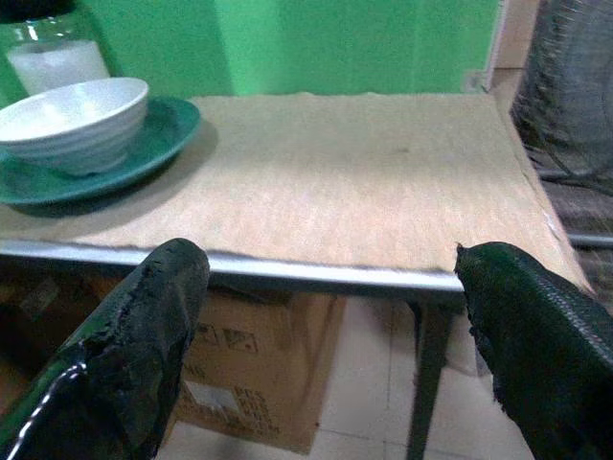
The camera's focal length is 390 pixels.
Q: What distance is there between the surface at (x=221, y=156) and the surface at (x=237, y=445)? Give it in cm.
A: around 70.0 cm
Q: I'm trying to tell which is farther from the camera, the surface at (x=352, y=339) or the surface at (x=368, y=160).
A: the surface at (x=352, y=339)
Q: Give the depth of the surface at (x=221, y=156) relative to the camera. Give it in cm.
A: around 40.0 cm
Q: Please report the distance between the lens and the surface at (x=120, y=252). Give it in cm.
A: around 30.3 cm
